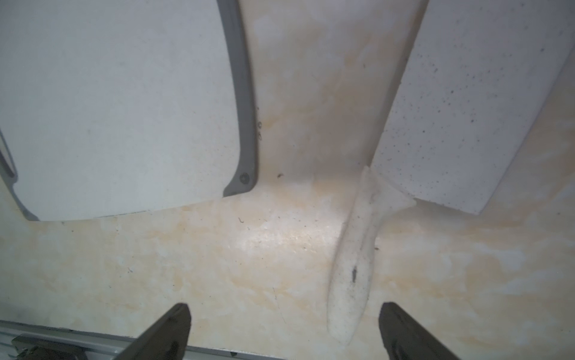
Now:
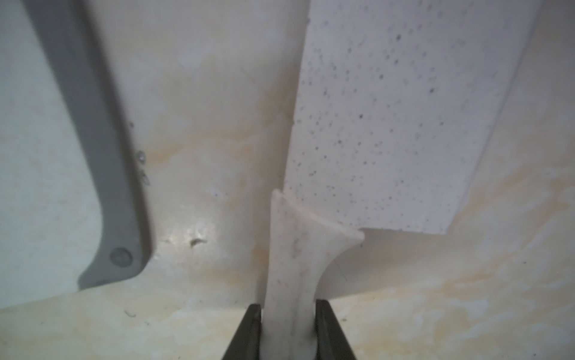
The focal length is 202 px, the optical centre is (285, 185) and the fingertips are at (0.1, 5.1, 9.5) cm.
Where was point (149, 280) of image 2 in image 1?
[253, 197]
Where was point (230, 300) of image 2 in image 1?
[295, 219]
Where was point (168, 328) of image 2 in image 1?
[259, 234]
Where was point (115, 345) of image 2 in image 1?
[231, 241]
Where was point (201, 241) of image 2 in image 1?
[283, 175]
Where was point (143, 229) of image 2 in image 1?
[256, 164]
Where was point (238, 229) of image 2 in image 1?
[304, 168]
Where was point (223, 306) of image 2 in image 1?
[291, 223]
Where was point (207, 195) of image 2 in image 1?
[289, 145]
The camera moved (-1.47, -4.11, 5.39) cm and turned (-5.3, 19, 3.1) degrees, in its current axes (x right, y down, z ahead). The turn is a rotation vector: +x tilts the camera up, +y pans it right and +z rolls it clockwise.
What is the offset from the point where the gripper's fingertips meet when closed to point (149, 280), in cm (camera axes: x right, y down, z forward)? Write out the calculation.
Same point in image 1: (253, 197)
Lens distortion: small
Without the rotation = (253, 197) rotated by (5.3, -19, -3.1) degrees = (178, 182)
Parallax in y = 182 - 280 = -98 px
Pixels from centre = 182 - 185 = -3 px
Depth = (focal length × move down - pixels from centre × move ahead) / parallax = (202 × (-4.11) - (-3) × 5.39) / (-98) = (-830.22 - (-16.17)) / (-98) = -814.05 / (-98) = 8.3 cm
Right of the camera ≈ -5.6 cm
Down from the camera ≈ 3.6 cm
From the fingertips = (right, down, depth) - fingertips = (-5.6, 3.6, 8.3) - (0.1, 5.1, 9.5) = (-5.7, -1.5, -1.2) cm
Between the fingers? no
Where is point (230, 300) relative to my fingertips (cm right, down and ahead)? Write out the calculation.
Same point in image 1: (295, 219)
Lens distortion: small
Without the rotation = (295, 219) rotated by (5.3, -19, -3.1) degrees = (228, 202)
Parallax in y = 202 - 300 = -98 px
Pixels from centre = 202 - 185 = 17 px
Depth = (focal length × move down - pixels from centre × move ahead) / parallax = (202 × (-4.11) - 17 × 5.39) / (-98) = (-830.22 - 91.63) / (-98) = -921.85 / (-98) = 9.4 cm
Right of the camera ≈ -2.6 cm
Down from the camera ≈ 5.0 cm
From the fingertips = (right, down, depth) - fingertips = (-2.6, 5.0, 9.4) - (0.1, 5.1, 9.5) = (-2.7, -0.1, -0.1) cm
Between the fingers? maybe
